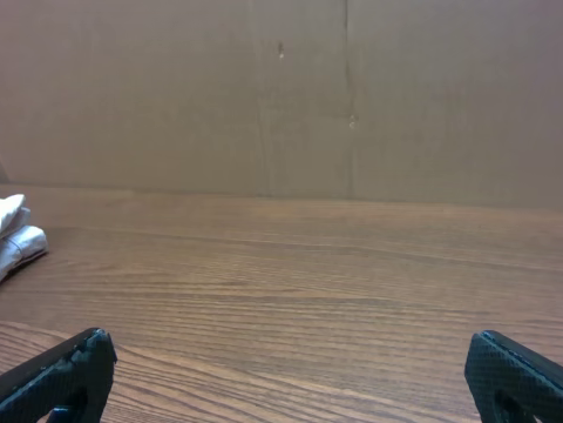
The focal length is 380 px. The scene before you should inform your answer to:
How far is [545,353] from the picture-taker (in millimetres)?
316

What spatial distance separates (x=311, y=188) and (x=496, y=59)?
1.075 feet

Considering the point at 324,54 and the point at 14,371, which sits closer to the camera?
the point at 14,371

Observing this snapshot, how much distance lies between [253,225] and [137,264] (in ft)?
0.576

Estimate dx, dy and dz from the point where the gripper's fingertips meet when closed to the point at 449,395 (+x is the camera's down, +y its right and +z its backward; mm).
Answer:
(108, 128, -195)

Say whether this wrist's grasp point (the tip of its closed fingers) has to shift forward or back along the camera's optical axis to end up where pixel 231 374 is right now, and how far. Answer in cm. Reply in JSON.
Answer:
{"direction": "forward", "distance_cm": 23.6}

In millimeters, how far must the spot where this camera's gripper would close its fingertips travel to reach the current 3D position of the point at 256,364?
264

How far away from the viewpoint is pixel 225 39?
0.591 metres

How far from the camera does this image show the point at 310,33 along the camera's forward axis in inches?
21.56

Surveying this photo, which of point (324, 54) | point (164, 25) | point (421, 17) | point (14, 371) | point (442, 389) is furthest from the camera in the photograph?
point (164, 25)

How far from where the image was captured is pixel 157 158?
73.5 centimetres

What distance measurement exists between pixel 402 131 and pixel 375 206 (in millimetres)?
124

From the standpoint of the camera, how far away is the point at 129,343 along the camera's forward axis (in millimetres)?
377

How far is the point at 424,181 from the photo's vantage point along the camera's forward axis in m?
0.589

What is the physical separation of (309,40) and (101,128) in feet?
1.470

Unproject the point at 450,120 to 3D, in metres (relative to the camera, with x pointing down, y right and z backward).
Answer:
(-0.130, 0.244, -0.538)

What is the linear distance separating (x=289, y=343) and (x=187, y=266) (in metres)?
0.199

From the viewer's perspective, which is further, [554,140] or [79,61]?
[79,61]

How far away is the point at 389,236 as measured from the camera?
0.520 metres

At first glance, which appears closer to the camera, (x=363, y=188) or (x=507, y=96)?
(x=507, y=96)

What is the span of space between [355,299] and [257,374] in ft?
0.444

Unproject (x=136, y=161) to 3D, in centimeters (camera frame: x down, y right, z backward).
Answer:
(-9.8, -28.5, -75.6)

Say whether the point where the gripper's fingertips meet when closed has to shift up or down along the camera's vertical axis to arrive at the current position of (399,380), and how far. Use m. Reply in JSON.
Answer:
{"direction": "down", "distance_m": 0.103}

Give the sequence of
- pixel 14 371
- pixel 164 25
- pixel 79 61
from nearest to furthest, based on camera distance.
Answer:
pixel 14 371 < pixel 164 25 < pixel 79 61

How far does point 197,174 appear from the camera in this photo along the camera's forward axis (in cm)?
72.2

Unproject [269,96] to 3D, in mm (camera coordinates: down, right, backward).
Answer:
(-183, -19, -610)

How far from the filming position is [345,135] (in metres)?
0.598
